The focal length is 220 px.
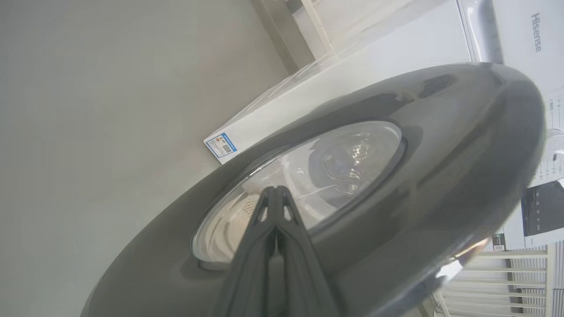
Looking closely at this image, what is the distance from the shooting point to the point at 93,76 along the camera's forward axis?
504 mm

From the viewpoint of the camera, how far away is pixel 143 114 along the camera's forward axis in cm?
57.5

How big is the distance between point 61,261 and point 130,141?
0.282 metres

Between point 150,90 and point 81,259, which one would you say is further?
point 150,90

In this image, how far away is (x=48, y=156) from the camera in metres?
0.410

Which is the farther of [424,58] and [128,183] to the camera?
[128,183]

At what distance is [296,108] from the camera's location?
0.503 meters

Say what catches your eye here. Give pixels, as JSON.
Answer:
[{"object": "porthole", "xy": [343, 163]}, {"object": "black surround", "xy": [441, 145]}]

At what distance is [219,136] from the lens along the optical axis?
2.227 feet

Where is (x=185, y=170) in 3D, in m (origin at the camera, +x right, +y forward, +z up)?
(-0.273, 0.624, -0.053)

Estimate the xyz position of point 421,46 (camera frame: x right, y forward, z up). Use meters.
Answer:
(0.232, 0.346, 0.174)

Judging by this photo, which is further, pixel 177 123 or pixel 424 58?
pixel 177 123

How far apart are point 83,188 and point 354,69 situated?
602 millimetres

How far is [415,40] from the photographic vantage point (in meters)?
0.346

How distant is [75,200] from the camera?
1.396 ft

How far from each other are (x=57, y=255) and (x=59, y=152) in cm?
20.1

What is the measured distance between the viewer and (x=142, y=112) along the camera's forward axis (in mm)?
572

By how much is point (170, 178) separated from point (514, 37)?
743mm
